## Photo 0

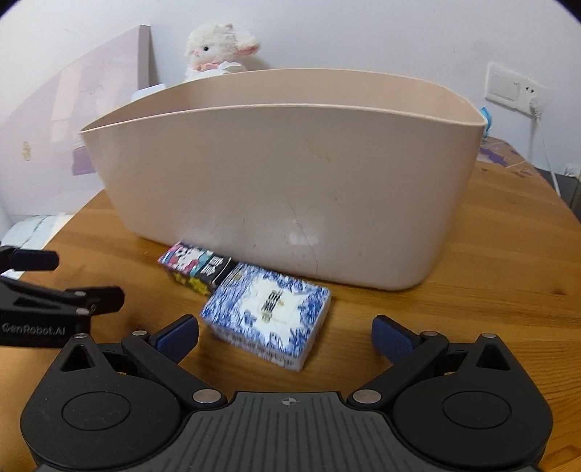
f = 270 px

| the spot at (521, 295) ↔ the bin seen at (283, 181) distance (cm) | 20.8 |
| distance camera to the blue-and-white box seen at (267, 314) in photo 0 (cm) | 14.5 |
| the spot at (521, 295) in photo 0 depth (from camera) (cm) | 16.1 |
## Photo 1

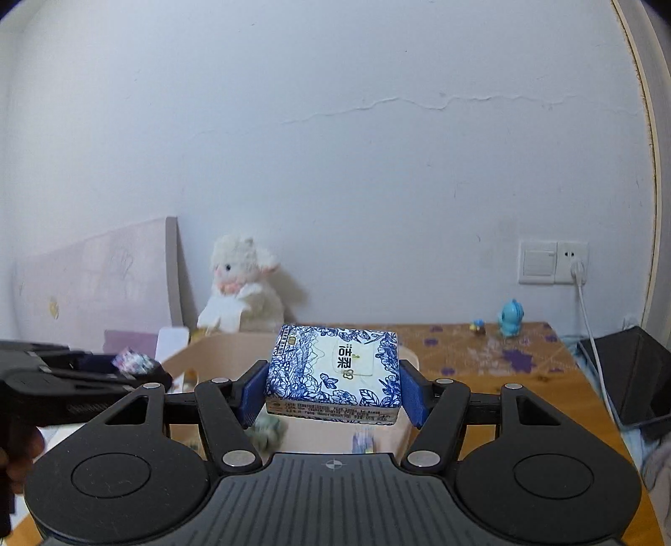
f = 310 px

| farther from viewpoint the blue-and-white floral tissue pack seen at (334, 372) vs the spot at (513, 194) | spot at (513, 194) |
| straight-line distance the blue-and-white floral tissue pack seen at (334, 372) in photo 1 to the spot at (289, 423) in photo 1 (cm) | 30.9 |
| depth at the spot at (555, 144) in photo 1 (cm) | 46.3 |
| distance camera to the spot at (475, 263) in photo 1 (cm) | 59.3 |
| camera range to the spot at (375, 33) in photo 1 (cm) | 47.3 |
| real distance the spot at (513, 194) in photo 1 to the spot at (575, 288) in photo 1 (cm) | 25.9 |
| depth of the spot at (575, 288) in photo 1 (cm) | 54.7 |
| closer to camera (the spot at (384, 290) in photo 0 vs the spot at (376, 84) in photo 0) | spot at (384, 290) in photo 0 |
